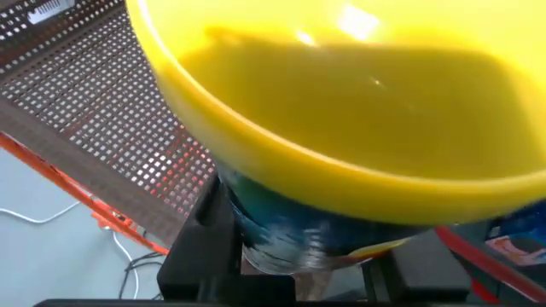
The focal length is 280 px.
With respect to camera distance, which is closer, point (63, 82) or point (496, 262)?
point (63, 82)

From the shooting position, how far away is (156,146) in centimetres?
38.1

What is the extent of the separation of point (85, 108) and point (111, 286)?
36.20 inches

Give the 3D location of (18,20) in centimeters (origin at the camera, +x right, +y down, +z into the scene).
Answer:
(-34.5, -18.7, 37.1)

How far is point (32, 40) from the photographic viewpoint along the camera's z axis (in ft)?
1.28

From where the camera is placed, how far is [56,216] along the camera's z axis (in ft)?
3.58

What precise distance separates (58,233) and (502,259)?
1.47m

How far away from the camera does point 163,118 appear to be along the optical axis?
1.317 ft

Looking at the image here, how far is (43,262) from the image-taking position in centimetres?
103.7

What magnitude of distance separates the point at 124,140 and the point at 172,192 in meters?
0.10

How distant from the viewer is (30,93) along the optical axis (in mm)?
377

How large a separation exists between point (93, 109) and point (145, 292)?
887 millimetres

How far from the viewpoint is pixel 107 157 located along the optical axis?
0.36m

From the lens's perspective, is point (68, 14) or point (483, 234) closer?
point (68, 14)

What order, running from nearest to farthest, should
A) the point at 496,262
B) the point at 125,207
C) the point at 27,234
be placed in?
the point at 125,207 < the point at 496,262 < the point at 27,234

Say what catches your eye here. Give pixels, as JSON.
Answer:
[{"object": "yellow lid", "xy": [342, 101]}, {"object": "basket mesh", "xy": [101, 101]}]

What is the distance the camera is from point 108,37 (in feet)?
1.44

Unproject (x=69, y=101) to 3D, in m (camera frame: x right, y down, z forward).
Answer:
(-0.286, -0.081, 0.383)
